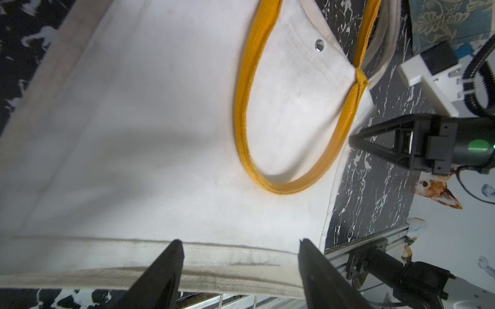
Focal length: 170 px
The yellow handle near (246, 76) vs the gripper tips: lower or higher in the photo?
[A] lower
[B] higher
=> B
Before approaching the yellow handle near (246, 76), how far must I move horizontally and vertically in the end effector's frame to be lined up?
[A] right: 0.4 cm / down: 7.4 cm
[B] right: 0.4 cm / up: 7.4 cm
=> B
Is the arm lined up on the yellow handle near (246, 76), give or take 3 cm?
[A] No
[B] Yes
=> A
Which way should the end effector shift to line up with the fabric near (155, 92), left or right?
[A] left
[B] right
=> A
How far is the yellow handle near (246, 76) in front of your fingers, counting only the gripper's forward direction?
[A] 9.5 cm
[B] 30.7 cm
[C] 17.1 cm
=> A
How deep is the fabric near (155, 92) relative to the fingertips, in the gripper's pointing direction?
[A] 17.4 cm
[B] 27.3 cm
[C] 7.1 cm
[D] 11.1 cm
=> C
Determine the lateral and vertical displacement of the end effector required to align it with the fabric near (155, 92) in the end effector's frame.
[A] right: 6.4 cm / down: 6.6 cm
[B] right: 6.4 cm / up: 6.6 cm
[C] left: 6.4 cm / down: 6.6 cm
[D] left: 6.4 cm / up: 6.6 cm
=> D
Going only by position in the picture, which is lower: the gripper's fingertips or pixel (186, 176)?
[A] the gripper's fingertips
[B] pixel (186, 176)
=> A
